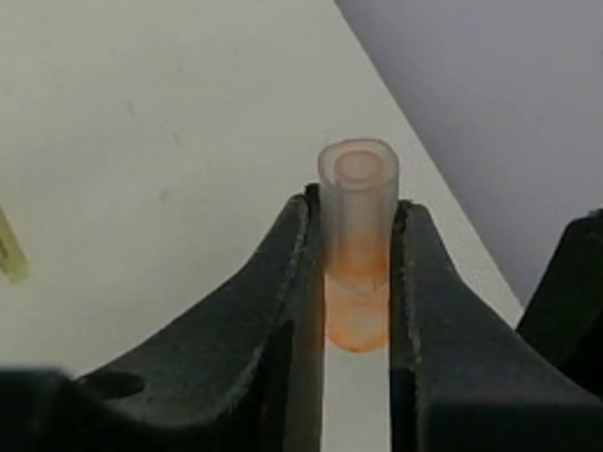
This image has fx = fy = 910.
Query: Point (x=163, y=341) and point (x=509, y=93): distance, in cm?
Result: about 74.2 centimeters
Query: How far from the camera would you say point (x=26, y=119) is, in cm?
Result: about 53.5 centimeters
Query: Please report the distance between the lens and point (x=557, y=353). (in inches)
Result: about 8.7 inches
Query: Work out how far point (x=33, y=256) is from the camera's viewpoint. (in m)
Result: about 0.502 meters
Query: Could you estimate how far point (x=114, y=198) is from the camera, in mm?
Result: about 554 millimeters
